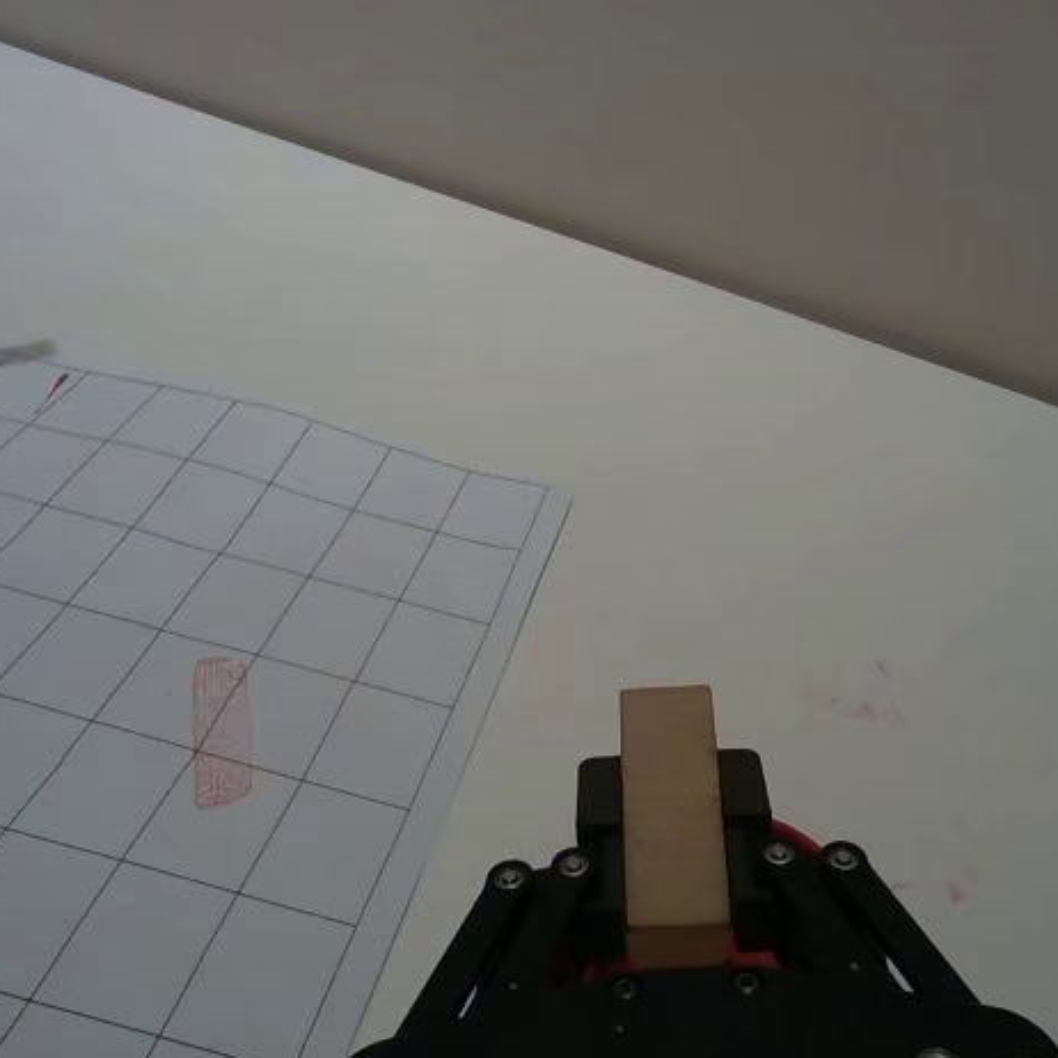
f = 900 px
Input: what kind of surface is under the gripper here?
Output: It's a plain, light-coloured flat surface with a few faint reddish smudges.
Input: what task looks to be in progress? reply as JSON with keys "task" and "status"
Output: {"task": "moving a wooden block, possibly to or from the marked spot on the grid sheet", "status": "block held in gripper"}
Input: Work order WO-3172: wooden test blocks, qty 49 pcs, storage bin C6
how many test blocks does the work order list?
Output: The work order lists 49 pcs of wooden test blocks.
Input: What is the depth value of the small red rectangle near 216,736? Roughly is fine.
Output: Approx. 22 centimetres.
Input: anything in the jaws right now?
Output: Yes, the gripper is holding a rectangular, light-brown wooden block.
